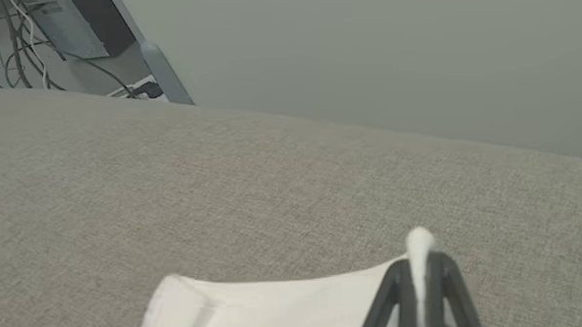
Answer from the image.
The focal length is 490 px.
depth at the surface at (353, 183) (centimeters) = 27
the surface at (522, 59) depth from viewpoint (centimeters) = 42
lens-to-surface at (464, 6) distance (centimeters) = 43
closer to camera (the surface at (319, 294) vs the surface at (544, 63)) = surface at (319, 294)
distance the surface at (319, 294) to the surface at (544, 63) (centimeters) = 34
